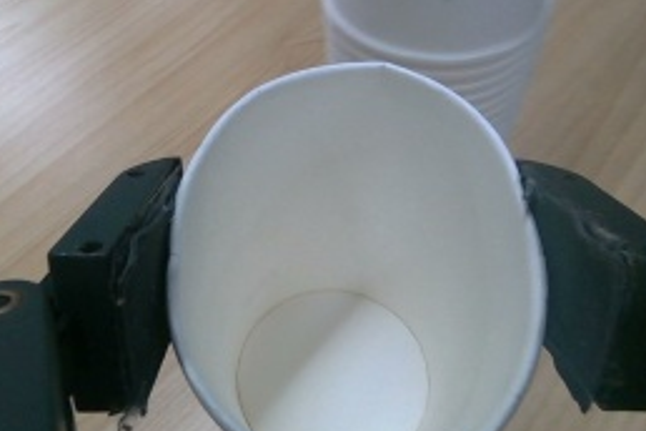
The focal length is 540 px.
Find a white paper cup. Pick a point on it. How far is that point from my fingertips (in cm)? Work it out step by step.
Where the fingertips would meet: pixel (362, 236), depth ≈ 11.2 cm
White paper cup: pixel (359, 274), depth ≈ 14.7 cm
Forward = object depth − fingertip depth = 14.7 − 11.2 = 3.5 cm
Right of the fingertips ≈ 0.3 cm
Down from the fingertips ≈ 1.2 cm
Straight-line distance = √(forward² + right² + down²) = √(3.5² + 0.3² + 1.2²) = 3.7 cm
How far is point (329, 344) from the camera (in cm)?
14.2
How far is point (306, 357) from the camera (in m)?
0.140
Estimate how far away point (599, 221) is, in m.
0.078
